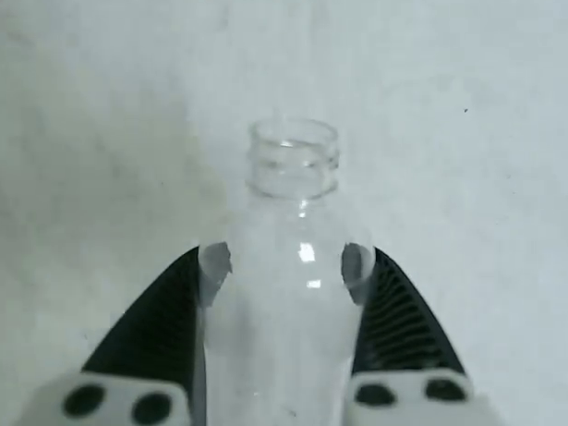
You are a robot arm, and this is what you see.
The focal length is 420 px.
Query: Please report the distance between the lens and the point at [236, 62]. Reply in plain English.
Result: The z-distance from the camera to the point at [236, 62] is 17.9 centimetres.
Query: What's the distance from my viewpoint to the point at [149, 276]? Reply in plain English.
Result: From where the picture was taken, the point at [149, 276] is about 18.6 centimetres away.
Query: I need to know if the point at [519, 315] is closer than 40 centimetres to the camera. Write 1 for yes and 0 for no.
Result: 1
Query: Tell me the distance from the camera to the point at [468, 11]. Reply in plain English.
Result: Relative to the camera, the point at [468, 11] sits at a depth of 18.1 centimetres.
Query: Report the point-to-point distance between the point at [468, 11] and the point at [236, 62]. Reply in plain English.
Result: The 3D distance between the point at [468, 11] and the point at [236, 62] comes to 10.4 centimetres.
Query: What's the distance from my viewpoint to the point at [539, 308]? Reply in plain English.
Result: The scene depth at the point at [539, 308] is 19.5 centimetres.
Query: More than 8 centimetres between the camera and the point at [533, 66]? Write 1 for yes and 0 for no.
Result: 1
